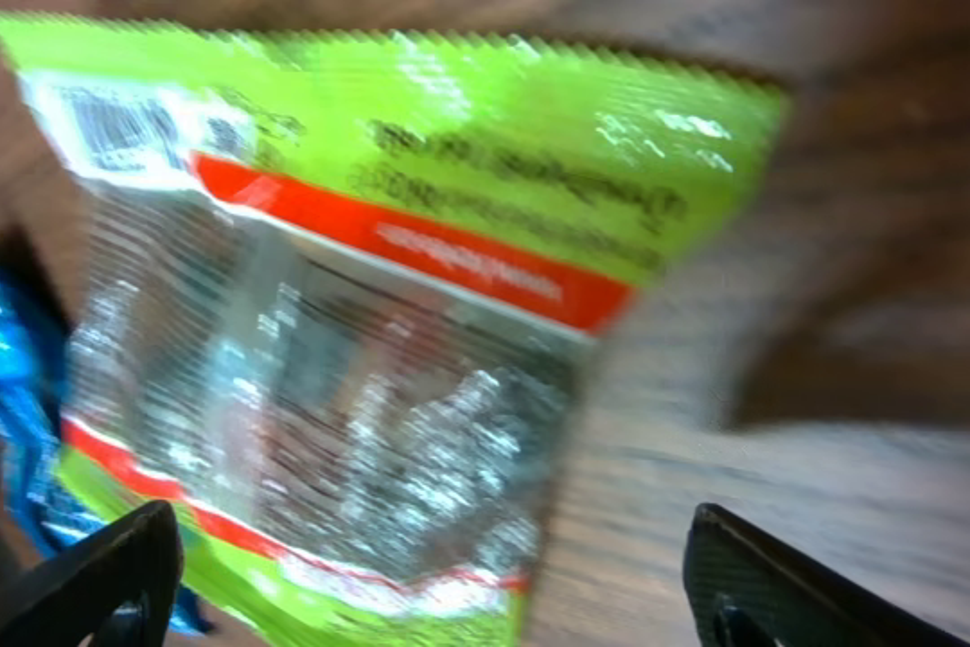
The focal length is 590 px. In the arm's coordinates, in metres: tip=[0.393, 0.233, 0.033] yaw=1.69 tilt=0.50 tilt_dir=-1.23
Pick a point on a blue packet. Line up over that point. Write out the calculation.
Blue packet: pixel (6, 340)
Where the gripper would land: (471, 470)
Gap right in the image ≈ -0.178 m
Gap up in the image ≈ -0.028 m (measured parallel to the ground, though from here the point appears above the landing spot)
Image right, in the arm's axes = (cos(yaw), sin(yaw)) = (cos(1.69), sin(1.69)) = (-0.119, 0.993)
Image up, in the arm's axes = (-sin(yaw), cos(yaw)) = (-0.993, -0.119)
Move = gap right × image right + gap up × image up = -0.178 × (-0.119, 0.993) + (-0.028) × (-0.993, -0.119) = (0.049, -0.173) m
New position = tip + move = (0.393, 0.233) + (0.049, -0.173) = (0.442, 0.060) m
Length of the move = √(0.049² + (-0.173)²) = 0.180 m
Already lined up (within 0.02 m)? 0.180 ≥ 0.02, so no
